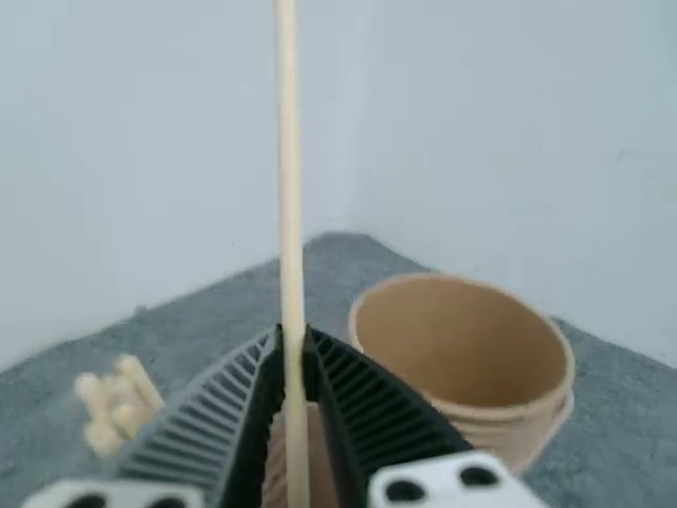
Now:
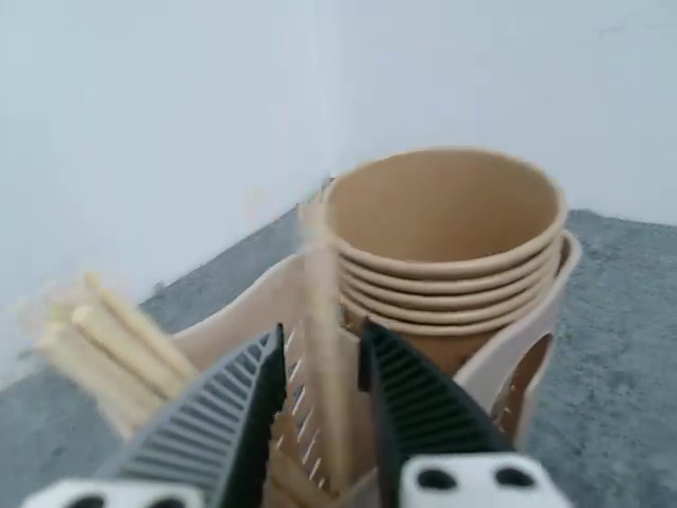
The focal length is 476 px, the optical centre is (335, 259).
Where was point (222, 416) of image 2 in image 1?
on the gripper
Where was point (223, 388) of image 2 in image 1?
on the gripper
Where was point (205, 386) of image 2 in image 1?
on the gripper
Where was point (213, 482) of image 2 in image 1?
on the gripper
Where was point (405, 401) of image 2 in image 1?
on the gripper
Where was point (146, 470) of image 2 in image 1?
on the gripper
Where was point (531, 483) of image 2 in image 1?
on the gripper
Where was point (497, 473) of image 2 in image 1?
on the gripper
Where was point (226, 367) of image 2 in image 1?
on the gripper
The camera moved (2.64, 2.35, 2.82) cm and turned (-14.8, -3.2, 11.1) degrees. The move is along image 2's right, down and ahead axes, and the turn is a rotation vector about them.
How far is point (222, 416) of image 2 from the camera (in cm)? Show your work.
In image 1: it moves with the camera, so can't triangulate
Depth by eye ≈ 9.2 cm
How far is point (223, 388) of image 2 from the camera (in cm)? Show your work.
In image 1: it moves with the camera, so can't triangulate
Depth by eye ≈ 10.0 cm
